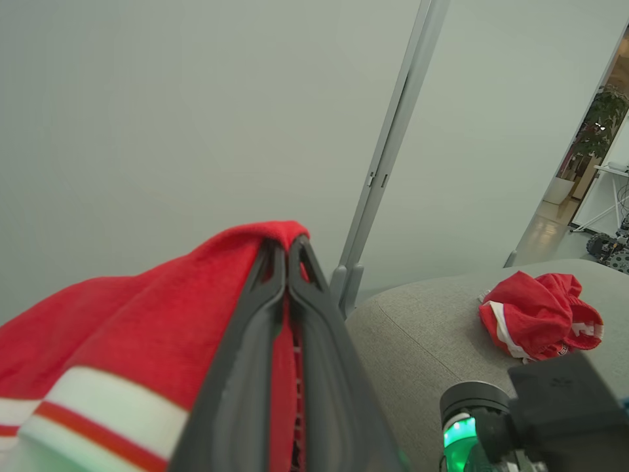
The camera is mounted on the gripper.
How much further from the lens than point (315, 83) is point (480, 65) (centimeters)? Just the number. 23.7
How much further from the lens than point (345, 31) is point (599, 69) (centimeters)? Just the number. 60.7
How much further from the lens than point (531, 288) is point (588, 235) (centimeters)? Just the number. 316.4
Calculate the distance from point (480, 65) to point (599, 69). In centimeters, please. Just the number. 71.4
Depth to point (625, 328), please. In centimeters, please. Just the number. 64.8
